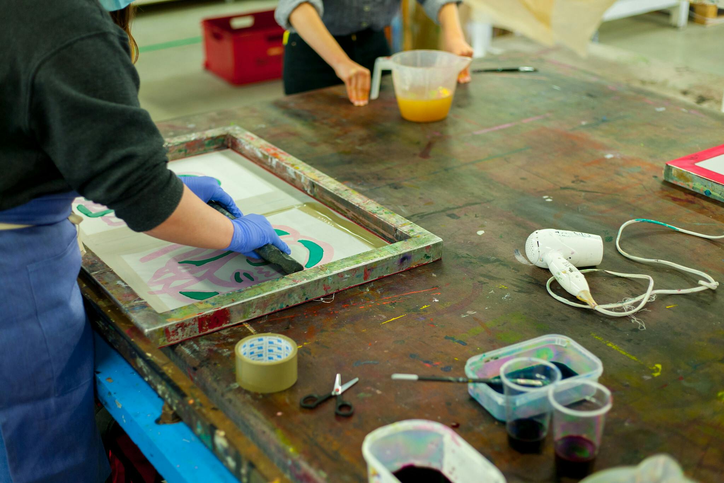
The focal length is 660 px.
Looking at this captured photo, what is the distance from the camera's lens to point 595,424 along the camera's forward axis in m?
0.80

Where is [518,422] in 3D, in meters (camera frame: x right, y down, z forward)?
(0.20, 0.24, 0.85)

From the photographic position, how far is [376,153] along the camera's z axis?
6.00 ft

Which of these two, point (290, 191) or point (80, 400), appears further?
point (290, 191)

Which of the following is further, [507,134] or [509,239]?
[507,134]

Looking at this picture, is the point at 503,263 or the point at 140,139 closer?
the point at 140,139

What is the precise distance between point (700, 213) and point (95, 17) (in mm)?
1291

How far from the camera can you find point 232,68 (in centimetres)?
499

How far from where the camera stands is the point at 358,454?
860 millimetres

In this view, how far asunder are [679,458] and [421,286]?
0.53 m

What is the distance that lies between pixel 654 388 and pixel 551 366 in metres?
0.19

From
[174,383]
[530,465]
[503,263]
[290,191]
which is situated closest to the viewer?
[530,465]

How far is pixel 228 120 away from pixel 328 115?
12.4 inches

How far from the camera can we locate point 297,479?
2.83 ft

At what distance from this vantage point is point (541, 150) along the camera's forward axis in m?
1.81

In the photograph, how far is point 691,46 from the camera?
5.42 meters

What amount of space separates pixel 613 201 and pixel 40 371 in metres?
1.24

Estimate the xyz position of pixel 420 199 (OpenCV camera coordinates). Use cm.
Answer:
(14, -10, 156)

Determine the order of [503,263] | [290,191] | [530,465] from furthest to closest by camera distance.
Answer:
1. [290,191]
2. [503,263]
3. [530,465]

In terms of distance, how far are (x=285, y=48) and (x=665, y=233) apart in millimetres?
1645

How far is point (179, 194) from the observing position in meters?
1.07

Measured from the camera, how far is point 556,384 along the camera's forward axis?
2.80ft

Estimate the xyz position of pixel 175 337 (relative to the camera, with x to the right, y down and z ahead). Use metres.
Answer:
(-0.31, 0.16, 1.08)
